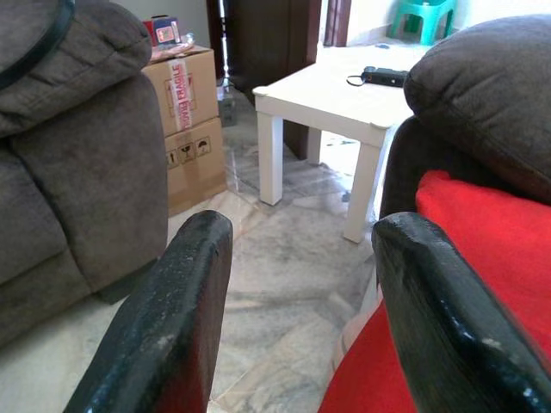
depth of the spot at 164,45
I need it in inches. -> 32.3in.
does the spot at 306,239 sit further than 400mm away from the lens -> Yes.
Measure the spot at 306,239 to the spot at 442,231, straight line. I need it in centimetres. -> 86.8cm.
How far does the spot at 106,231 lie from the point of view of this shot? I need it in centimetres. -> 64.7cm.
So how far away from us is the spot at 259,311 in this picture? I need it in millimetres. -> 775mm.
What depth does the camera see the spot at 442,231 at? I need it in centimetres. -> 8.4cm.
